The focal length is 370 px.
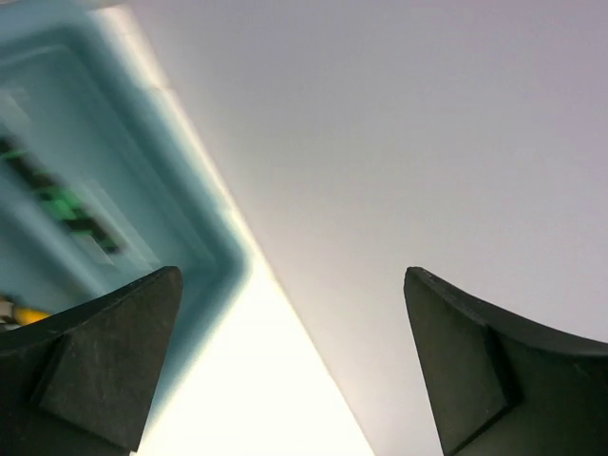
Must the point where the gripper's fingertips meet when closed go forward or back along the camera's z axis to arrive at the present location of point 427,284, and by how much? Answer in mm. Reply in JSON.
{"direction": "back", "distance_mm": 27}

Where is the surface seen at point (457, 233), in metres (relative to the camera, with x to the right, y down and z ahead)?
(0.161, 0.000, 0.394)

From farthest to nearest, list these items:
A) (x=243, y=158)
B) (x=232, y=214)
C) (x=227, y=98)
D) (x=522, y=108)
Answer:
(x=232, y=214), (x=243, y=158), (x=227, y=98), (x=522, y=108)

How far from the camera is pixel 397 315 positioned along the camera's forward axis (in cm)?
51.7

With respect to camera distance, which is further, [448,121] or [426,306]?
[448,121]

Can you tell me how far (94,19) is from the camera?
26.6 cm

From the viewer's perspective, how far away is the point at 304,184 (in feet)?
1.458

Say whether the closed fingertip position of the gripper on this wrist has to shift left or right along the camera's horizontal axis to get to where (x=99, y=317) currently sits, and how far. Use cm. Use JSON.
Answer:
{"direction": "left", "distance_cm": 4.6}

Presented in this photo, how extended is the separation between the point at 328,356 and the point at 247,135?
16.48 inches

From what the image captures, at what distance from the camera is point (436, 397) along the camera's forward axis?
0.114m

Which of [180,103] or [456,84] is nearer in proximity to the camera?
[456,84]

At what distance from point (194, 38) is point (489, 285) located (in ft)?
1.375

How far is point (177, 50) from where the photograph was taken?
0.403 meters

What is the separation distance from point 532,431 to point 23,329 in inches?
4.37

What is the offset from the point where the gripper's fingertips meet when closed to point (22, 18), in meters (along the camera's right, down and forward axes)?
(-0.173, -0.151, 0.082)

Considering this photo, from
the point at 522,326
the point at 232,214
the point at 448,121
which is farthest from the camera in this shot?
the point at 232,214

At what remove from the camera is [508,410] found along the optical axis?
73mm

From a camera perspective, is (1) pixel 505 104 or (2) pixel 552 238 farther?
(2) pixel 552 238

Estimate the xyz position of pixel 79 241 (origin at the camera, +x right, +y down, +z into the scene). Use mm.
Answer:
(-195, 8, 316)

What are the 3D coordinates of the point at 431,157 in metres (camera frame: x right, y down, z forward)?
(0.120, -0.073, 0.355)

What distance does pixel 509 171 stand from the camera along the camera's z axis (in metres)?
0.331

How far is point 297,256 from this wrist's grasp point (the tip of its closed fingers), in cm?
38.0

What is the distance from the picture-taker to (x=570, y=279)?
36.8 centimetres

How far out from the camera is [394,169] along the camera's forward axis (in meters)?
0.380

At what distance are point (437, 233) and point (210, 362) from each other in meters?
0.313

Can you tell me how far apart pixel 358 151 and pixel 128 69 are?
22.1cm

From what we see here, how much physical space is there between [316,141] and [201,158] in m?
0.151
